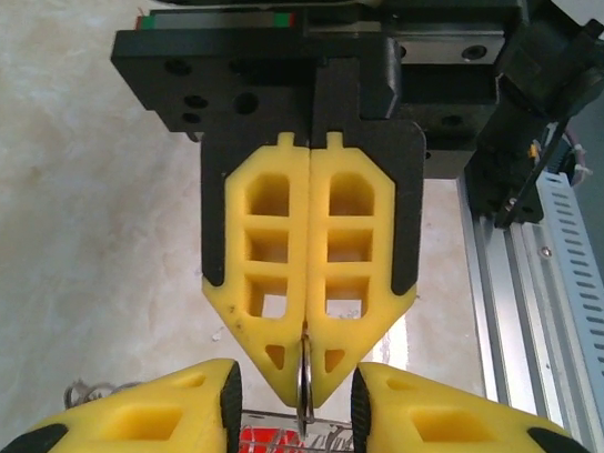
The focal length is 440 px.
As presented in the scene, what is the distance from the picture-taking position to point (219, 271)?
0.339ft

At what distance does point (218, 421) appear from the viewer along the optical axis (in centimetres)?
7.3

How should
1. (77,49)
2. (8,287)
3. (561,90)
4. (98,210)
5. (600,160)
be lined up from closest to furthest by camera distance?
(8,287) → (98,210) → (561,90) → (77,49) → (600,160)

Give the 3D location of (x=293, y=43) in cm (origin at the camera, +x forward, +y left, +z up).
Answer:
(10.3, 0.2, 4.3)

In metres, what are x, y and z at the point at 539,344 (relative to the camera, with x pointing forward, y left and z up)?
(0.345, -0.187, -0.093)

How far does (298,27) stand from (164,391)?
85mm

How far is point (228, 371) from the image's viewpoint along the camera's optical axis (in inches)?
3.28

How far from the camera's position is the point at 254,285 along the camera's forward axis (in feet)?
0.356

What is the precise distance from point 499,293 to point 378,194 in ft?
1.010

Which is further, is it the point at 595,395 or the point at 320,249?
the point at 595,395

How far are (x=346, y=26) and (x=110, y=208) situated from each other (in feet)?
0.902

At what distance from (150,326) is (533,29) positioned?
0.364m

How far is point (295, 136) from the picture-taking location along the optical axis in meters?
0.102

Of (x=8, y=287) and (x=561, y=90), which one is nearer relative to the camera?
(x=8, y=287)

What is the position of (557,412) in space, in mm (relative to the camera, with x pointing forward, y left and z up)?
(319, -186, -135)

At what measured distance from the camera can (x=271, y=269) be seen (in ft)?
0.336

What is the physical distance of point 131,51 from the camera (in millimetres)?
105

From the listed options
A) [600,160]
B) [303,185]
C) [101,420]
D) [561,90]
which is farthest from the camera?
[600,160]

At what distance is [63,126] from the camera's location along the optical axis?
14.27 inches

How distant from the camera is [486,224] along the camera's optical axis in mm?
399

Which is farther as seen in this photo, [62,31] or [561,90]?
[62,31]

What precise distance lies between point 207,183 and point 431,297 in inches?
11.10

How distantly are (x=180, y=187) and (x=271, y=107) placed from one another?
266 millimetres
